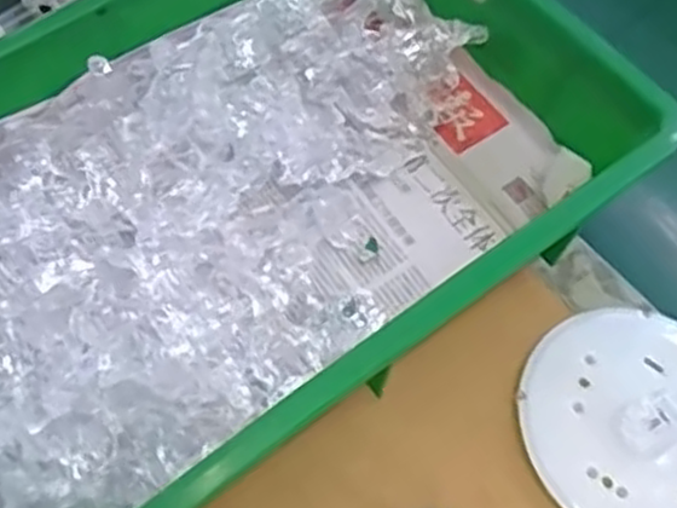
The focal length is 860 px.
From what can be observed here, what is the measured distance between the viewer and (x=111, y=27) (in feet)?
1.608

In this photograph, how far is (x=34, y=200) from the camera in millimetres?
462

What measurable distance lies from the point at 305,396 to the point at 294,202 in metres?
0.155

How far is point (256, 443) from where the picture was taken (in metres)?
0.374

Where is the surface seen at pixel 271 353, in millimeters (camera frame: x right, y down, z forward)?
(-36, 50, 442)

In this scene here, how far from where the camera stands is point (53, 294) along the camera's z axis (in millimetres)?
427

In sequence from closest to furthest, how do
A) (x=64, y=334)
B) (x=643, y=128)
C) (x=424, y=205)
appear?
(x=64, y=334) < (x=643, y=128) < (x=424, y=205)

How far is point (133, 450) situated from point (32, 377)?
0.197 feet

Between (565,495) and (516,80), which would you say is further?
(516,80)

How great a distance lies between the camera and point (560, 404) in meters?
0.475

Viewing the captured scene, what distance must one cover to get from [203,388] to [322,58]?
223 millimetres

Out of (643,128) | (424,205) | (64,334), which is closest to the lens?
(64,334)

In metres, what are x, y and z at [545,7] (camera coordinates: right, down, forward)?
(0.120, -0.146, 0.506)

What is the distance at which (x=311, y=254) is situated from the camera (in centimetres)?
50.2

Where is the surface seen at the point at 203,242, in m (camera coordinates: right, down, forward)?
(-0.076, -0.007, 0.470)

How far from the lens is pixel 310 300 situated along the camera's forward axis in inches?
18.46

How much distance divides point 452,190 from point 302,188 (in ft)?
0.309

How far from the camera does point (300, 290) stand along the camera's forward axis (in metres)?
0.473

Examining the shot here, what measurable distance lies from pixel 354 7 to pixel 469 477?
0.932ft

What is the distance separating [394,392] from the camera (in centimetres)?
47.7

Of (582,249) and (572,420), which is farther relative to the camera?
(582,249)

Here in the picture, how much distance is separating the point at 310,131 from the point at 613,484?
0.251 m

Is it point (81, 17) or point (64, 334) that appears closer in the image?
point (64, 334)
